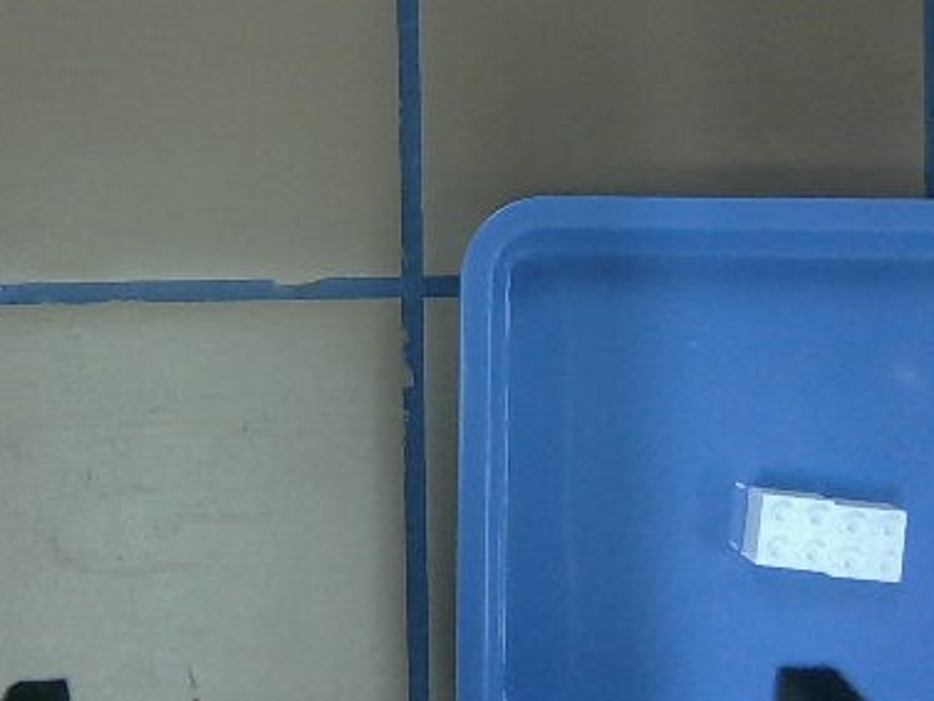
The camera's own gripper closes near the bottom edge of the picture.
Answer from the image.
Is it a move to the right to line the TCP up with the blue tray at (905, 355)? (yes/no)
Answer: yes
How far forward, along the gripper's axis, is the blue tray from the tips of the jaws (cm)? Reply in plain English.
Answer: 37.0 cm from the fingertips.
